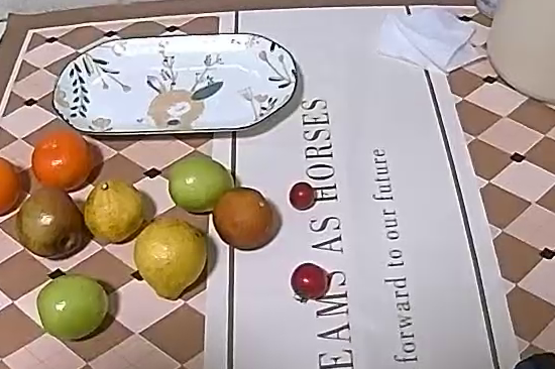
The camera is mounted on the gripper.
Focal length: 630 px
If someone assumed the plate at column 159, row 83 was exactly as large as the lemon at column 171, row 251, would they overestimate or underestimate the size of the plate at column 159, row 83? Underestimate
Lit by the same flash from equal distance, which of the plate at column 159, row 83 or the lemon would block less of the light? The lemon
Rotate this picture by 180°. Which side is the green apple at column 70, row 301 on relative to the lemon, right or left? Right
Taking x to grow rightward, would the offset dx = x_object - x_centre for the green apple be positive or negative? Negative
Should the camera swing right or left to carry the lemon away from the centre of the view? Right
